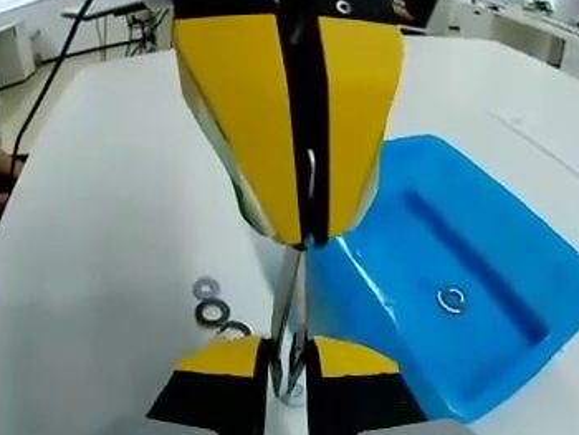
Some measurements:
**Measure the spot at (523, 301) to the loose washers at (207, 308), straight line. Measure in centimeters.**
about 18.8cm

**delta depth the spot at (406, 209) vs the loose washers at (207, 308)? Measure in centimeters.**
about 6.3cm

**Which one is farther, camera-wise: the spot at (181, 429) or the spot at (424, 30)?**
the spot at (424, 30)

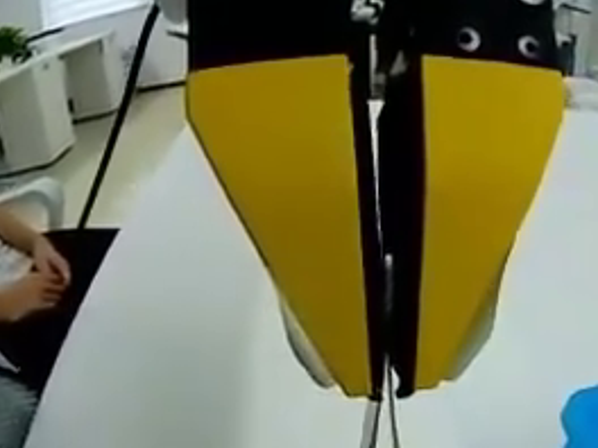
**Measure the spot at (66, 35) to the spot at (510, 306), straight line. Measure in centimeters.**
about 484.2cm

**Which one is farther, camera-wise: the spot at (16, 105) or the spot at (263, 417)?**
the spot at (16, 105)

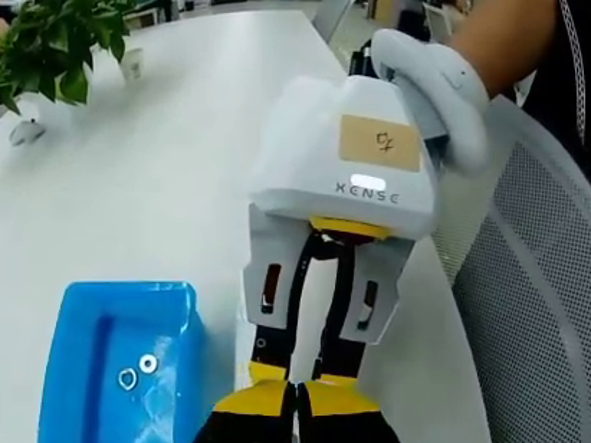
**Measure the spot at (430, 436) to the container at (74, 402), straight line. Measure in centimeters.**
about 28.8cm

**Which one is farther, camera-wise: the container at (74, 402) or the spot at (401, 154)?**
the container at (74, 402)

